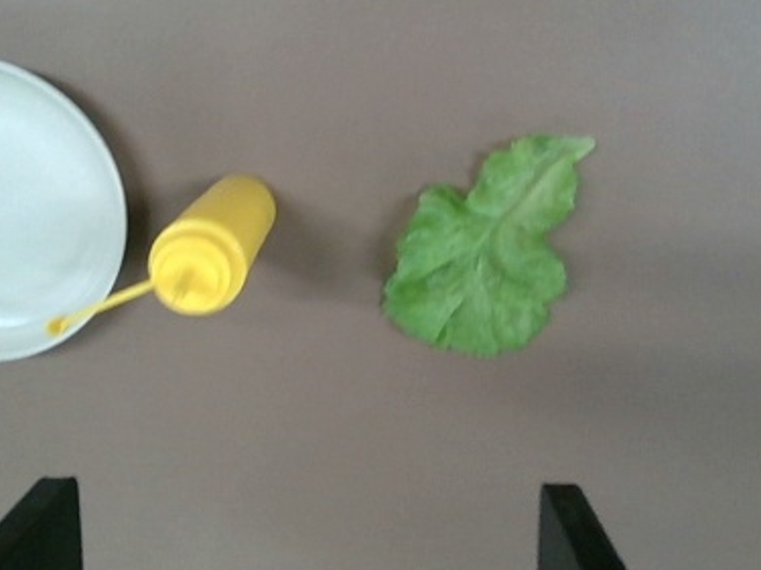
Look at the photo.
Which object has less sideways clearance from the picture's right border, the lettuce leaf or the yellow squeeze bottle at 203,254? the lettuce leaf
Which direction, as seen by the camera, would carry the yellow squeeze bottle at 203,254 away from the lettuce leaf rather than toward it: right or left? left
